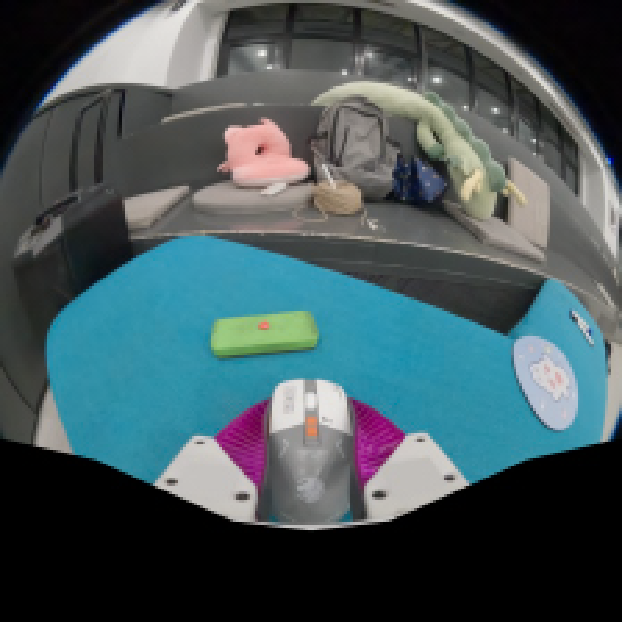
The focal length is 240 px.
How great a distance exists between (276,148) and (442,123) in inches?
28.29

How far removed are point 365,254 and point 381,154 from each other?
0.519 m

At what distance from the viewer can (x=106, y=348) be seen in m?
0.219

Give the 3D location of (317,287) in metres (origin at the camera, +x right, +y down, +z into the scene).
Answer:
(0.010, -0.033, 0.357)

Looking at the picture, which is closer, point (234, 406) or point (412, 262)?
point (234, 406)

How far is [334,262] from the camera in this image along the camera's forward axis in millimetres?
561

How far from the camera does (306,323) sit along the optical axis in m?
0.260

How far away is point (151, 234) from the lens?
1.710ft

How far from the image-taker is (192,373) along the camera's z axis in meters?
0.219

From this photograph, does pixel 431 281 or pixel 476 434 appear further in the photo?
pixel 431 281

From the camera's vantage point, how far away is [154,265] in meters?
0.379

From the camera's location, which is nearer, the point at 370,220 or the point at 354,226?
the point at 354,226

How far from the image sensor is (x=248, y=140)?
715 millimetres

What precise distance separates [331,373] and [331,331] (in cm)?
6.0

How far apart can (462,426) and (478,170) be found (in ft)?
2.932

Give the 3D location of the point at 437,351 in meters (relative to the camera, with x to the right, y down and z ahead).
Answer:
(0.153, 0.050, 0.265)

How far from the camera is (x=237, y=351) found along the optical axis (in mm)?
234

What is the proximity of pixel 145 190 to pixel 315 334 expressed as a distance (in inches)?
47.57

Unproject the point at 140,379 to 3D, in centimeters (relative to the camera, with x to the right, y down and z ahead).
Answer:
(-18.0, 7.3, 20.0)

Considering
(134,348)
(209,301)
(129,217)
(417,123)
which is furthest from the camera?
(417,123)

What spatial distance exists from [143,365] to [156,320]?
0.244 ft

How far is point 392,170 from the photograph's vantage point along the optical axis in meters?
0.783

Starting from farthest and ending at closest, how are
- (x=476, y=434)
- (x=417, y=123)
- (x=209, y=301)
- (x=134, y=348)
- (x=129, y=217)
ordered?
(x=417, y=123)
(x=129, y=217)
(x=209, y=301)
(x=134, y=348)
(x=476, y=434)
